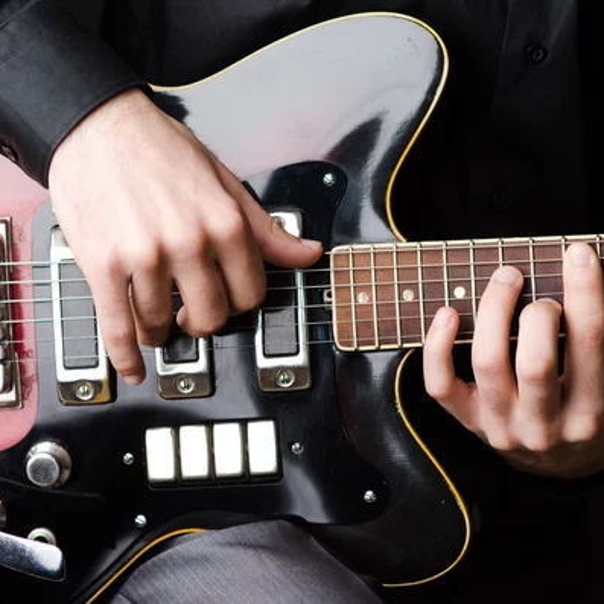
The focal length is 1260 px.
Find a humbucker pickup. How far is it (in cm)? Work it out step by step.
Pixel: (283, 324)
Edge pixels: (279, 391), (288, 212)
Size in pixels = √((288 - 279)² + (391 - 212)²) = 179 px
Actual size ≈ 9.3 cm
Distance from the camera = focal length · actual size / size in pixels = 1260 · 9.3 / 179 = 65.5 cm
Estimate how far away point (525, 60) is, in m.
0.71
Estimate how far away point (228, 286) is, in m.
0.59
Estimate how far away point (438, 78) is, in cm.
65.9
